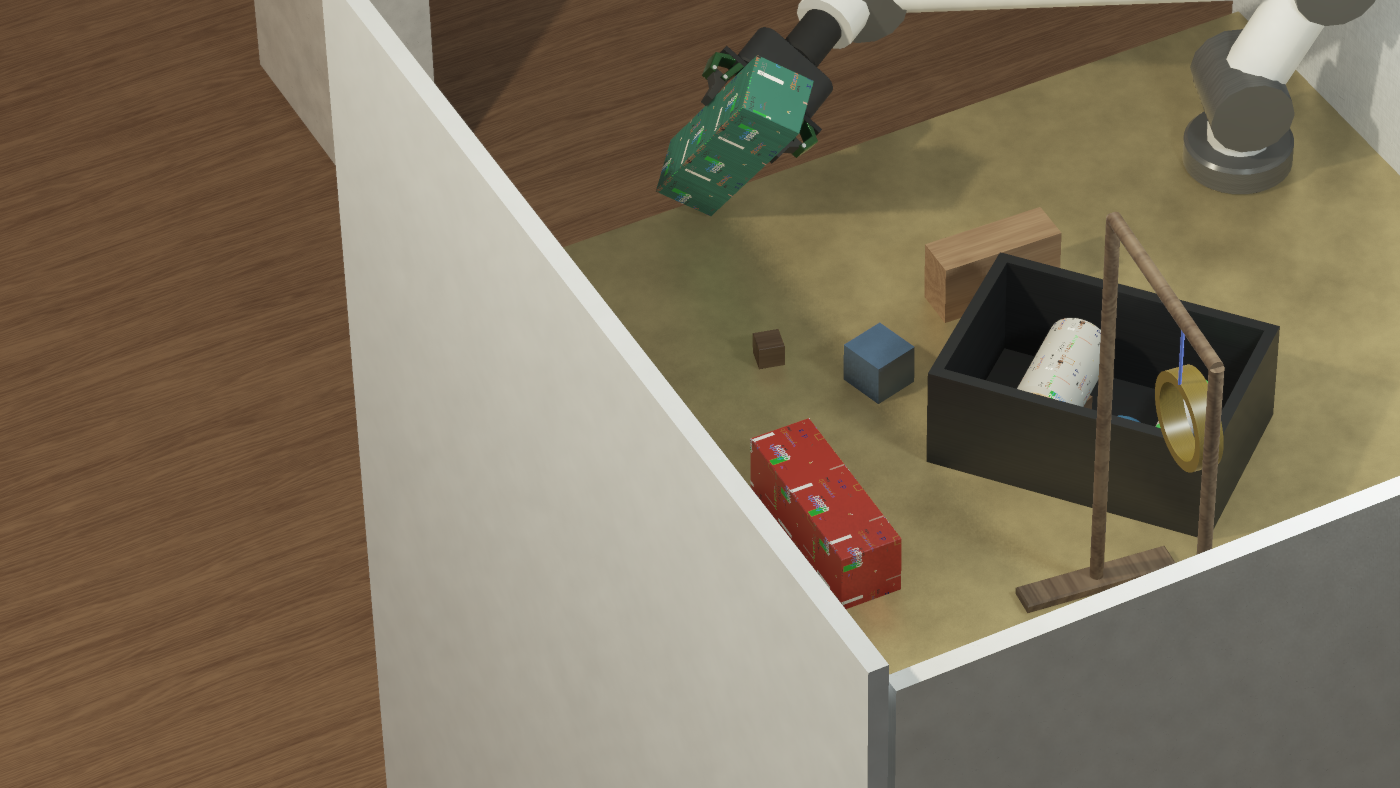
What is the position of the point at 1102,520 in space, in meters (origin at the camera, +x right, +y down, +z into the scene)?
(0.391, 0.123, 5.074)

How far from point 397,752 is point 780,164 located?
1.495 m

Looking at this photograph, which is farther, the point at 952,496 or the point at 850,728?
the point at 952,496

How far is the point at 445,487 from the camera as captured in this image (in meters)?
5.344

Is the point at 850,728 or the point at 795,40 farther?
the point at 795,40

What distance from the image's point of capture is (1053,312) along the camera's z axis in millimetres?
5335

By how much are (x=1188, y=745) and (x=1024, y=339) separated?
786mm

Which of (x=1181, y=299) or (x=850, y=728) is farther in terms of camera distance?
(x=1181, y=299)

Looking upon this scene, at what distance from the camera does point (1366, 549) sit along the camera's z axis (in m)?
4.640

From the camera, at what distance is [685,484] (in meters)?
4.674

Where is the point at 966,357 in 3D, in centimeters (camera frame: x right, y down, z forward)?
(26.8, -3.7, 526.6)

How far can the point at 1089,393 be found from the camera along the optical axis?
525.0cm

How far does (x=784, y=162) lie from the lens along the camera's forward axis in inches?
278.99

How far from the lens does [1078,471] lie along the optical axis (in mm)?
5195

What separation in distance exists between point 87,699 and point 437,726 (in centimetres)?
82.7

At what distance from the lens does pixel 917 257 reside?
18.072 ft

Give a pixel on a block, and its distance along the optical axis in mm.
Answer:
[977, 254], 5400 mm

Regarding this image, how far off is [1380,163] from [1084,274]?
0.477 meters
